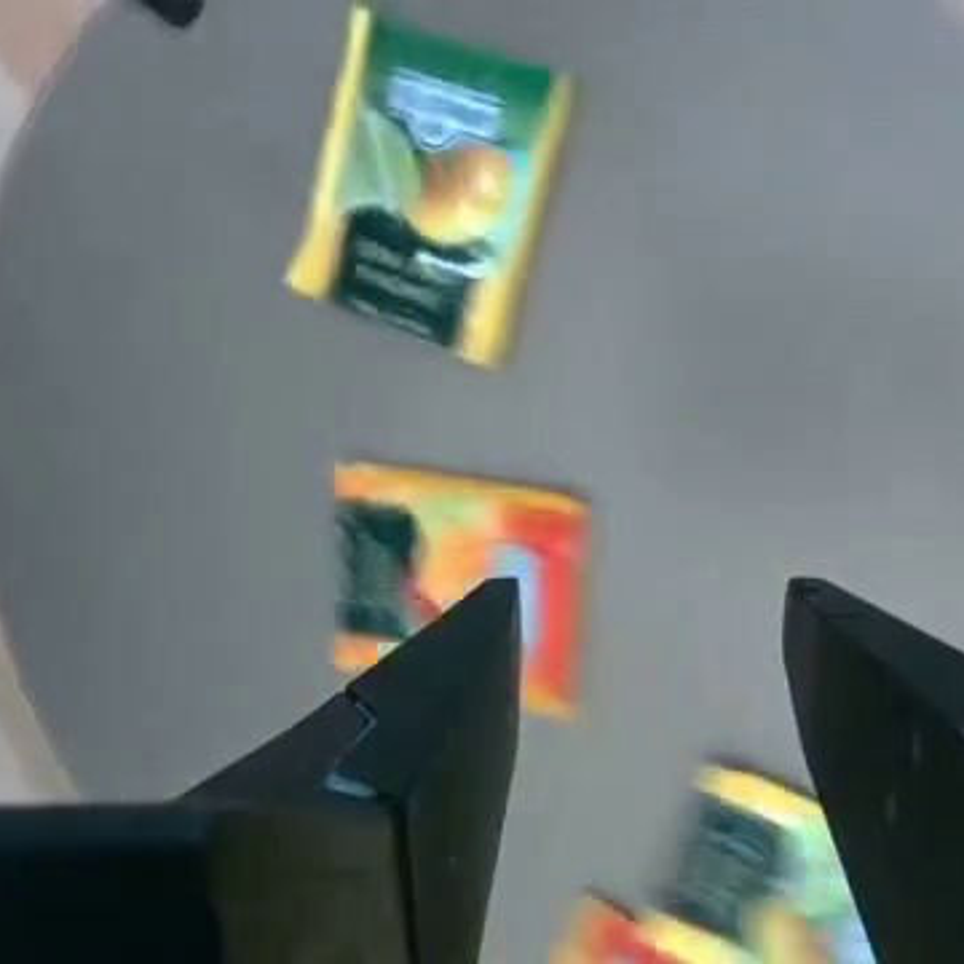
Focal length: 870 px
(1) Gripper needs to go left or right to reach the yellow-green tea sachet at (445,111)?
Solution: Left.
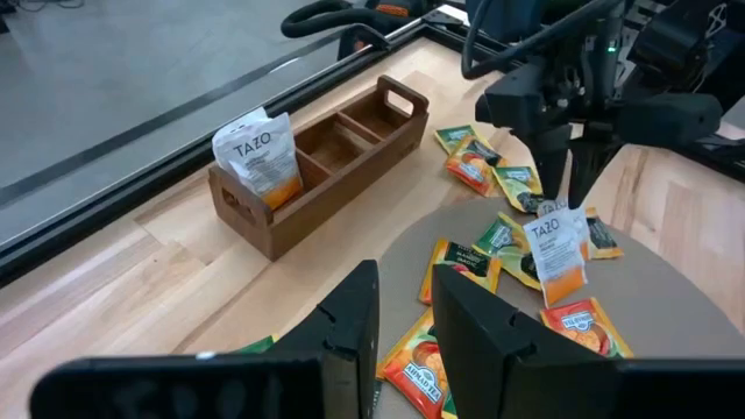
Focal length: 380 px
(2) Gripper needs to go left or right to reach the wooden box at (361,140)?
Solution: Left.
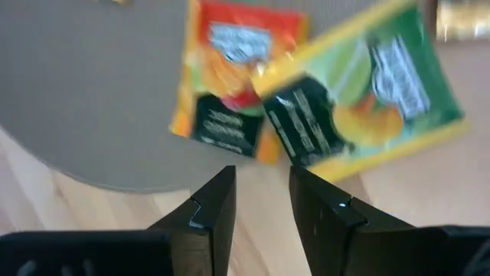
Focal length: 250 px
(3) Gripper needs to go left or right to reach the mango sachet at (361,106)?
Solution: Right.
